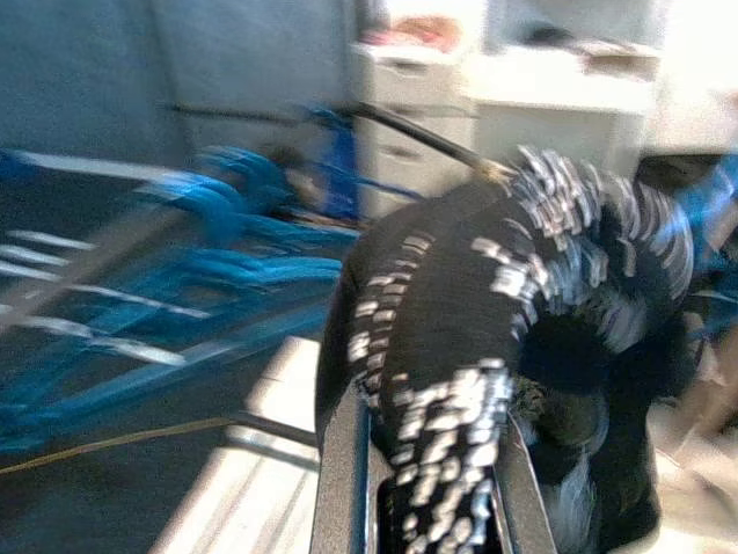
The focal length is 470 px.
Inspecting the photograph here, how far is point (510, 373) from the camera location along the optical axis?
0.231ft

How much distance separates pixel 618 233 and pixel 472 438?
0.180 ft

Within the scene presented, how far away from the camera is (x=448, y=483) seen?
6.8 centimetres

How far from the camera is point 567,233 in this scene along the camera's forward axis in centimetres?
8.6

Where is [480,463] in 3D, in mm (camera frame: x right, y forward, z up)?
(16, 68, -27)

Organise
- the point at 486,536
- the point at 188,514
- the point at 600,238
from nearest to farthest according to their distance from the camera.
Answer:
the point at 486,536
the point at 600,238
the point at 188,514

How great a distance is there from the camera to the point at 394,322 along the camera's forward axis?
77mm

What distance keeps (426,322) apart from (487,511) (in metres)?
0.028

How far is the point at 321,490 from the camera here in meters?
0.069

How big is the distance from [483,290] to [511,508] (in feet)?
0.103

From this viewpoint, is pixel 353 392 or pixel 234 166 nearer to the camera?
pixel 353 392

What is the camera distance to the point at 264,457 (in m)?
1.023

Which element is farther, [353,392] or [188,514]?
[188,514]

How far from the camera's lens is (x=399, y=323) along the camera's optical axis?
0.076 meters

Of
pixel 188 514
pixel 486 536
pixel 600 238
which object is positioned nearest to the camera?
pixel 486 536

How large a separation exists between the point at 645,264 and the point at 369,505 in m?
0.078

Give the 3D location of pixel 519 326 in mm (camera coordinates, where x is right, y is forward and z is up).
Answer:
(23, 72, -7)

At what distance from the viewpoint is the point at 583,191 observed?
3.50 inches

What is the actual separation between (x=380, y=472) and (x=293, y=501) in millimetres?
989

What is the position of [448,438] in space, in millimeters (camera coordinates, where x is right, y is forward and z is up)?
(12, 68, -23)

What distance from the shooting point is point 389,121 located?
56.2 cm

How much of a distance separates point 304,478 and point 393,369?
1.010 metres

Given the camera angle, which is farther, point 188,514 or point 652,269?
point 188,514
